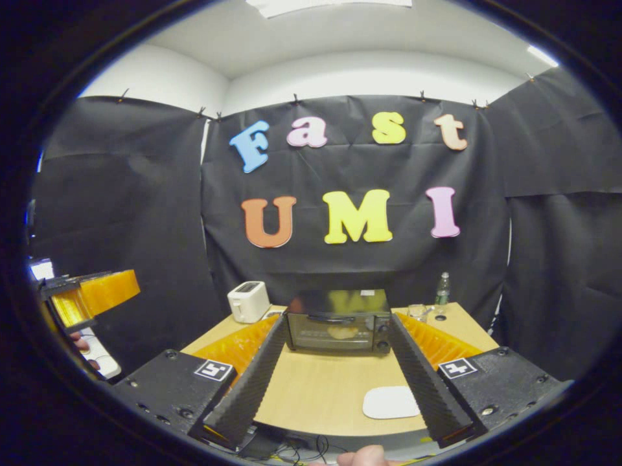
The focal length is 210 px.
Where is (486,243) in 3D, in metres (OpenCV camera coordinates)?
(1.011, 0.064, 0.884)

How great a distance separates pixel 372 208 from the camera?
105.2cm

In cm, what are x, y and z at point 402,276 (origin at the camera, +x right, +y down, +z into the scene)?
(47.5, 26.0, 98.9)

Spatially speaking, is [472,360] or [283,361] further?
[283,361]

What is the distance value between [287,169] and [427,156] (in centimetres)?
80.5

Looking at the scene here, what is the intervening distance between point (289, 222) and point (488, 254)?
1.19 m

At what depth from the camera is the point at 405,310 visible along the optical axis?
0.82m

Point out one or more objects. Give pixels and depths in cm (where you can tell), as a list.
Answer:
- table (319, 395): 39.5 cm
- white plate (390, 402)
- oven (337, 329): 56.5 cm

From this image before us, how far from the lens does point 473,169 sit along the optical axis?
904 millimetres

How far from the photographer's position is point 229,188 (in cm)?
111.2

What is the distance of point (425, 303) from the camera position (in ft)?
3.13

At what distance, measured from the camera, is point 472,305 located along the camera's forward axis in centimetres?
89.3

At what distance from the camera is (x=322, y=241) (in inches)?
43.14

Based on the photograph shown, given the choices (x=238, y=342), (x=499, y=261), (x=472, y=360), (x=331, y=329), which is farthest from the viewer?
(x=499, y=261)

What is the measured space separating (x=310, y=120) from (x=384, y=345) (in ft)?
4.37

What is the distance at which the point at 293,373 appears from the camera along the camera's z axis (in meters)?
0.50

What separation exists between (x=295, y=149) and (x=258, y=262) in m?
0.76

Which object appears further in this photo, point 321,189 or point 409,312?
point 321,189
